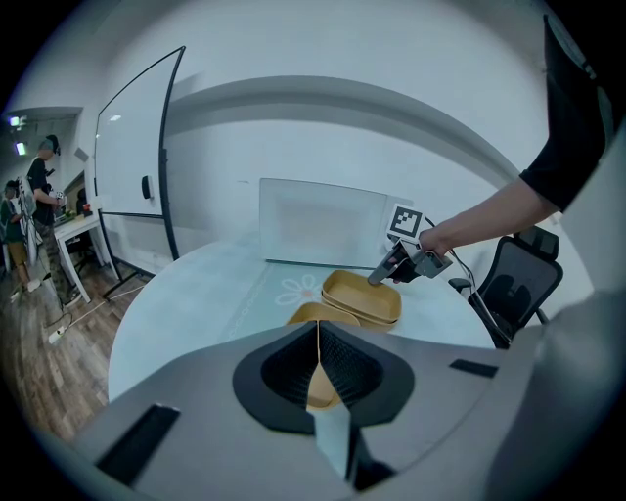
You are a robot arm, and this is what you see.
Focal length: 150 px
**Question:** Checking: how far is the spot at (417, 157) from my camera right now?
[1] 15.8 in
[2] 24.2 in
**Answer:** [2] 24.2 in

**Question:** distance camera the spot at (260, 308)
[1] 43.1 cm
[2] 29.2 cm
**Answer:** [2] 29.2 cm

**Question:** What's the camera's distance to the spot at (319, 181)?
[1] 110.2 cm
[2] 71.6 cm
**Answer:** [2] 71.6 cm

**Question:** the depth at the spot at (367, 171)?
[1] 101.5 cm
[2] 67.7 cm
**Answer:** [2] 67.7 cm

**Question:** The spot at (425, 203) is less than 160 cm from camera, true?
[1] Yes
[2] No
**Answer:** [1] Yes

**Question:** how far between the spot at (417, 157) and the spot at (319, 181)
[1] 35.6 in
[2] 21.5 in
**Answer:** [2] 21.5 in

